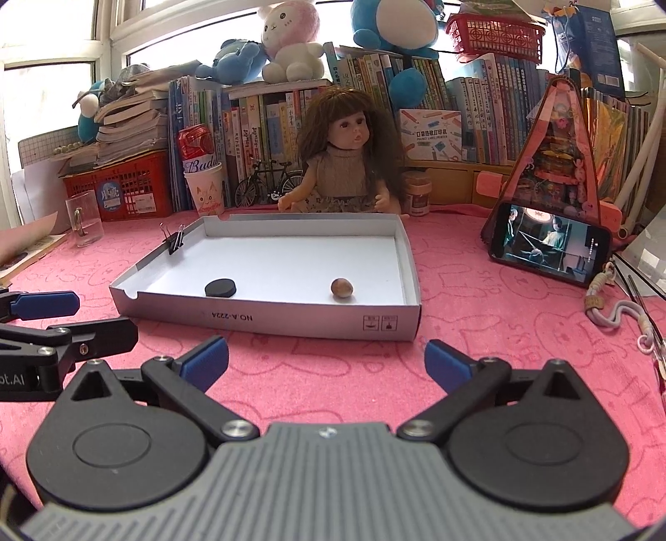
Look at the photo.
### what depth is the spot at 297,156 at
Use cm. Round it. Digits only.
60

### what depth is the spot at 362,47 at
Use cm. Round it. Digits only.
51

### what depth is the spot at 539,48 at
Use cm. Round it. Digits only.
41

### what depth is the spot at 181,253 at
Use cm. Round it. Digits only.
40

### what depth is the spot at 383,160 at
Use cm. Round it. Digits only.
48

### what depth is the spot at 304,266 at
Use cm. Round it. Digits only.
36

